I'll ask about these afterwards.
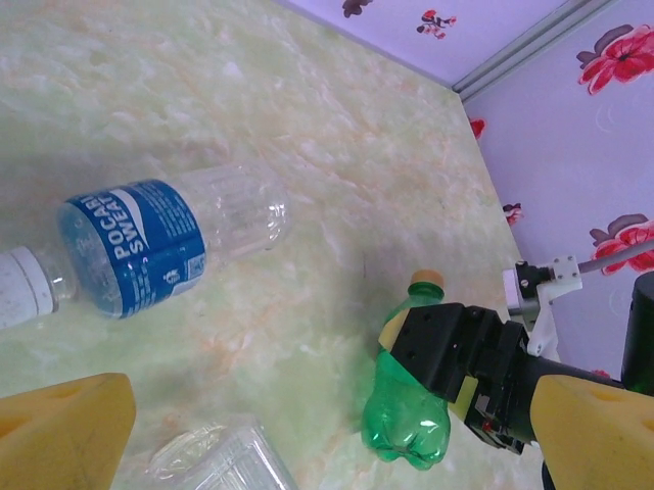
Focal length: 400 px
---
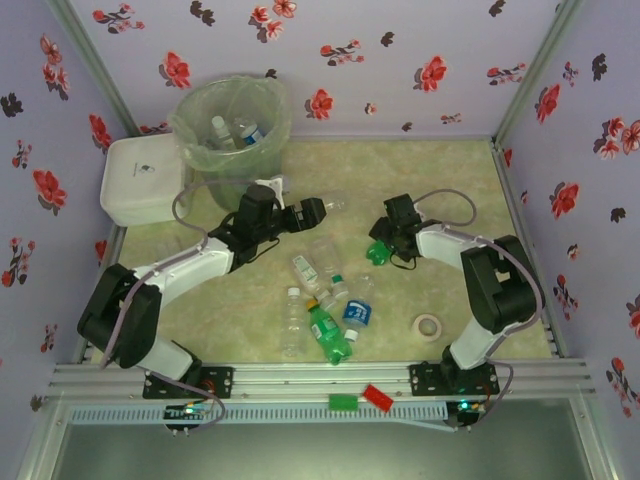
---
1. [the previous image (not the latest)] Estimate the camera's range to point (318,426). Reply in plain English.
The distance from the camera to point (318,426) is 28.0 cm.
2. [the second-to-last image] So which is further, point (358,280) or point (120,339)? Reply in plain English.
Depth comparison of point (358,280) and point (120,339): the farther is point (358,280).
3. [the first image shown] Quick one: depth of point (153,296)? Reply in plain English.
The camera is separated from point (153,296) by 19.0 cm.
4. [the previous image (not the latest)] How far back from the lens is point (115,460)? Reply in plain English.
The z-distance from the camera to point (115,460) is 9.1 cm.
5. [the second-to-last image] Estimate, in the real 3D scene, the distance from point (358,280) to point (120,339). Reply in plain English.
As the crow flies, point (358,280) to point (120,339) is 20.1 cm.
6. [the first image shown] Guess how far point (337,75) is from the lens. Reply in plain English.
Measured from the camera, point (337,75) is 46.2 cm away.
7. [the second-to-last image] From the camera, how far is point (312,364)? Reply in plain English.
The estimated depth of point (312,364) from the camera is 29.5 cm.
